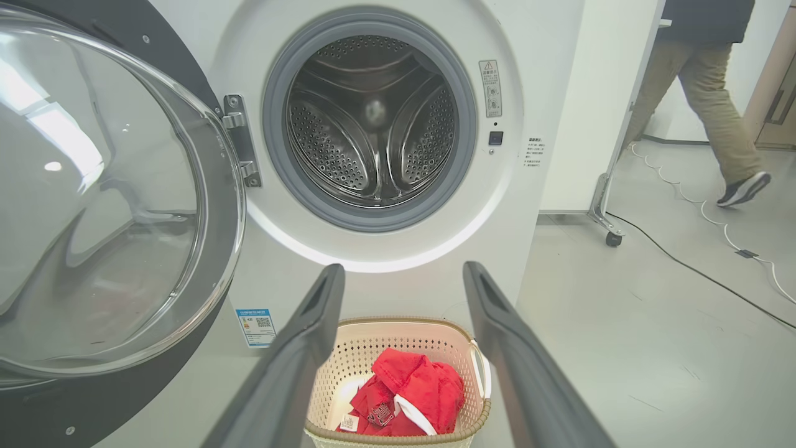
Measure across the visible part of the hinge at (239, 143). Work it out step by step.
Physical span ≈ 12.8 cm
Opposite edges: (229, 95), (250, 187)
Span in the image = √((250 − 229)² + (187 − 95)²) = 94 px
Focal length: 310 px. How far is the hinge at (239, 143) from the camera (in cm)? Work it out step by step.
Distance from the camera = focal length × physical span ÷ span in the image = 310 × 12.8 ÷ 94 = 42.2 cm
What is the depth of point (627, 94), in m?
0.994
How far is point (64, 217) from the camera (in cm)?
21.3
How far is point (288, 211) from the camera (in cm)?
49.4
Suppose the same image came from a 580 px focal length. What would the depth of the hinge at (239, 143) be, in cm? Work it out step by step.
Distance from the camera = focal length × physical span ÷ span in the image = 580 × 12.8 ÷ 94 = 79.0 cm
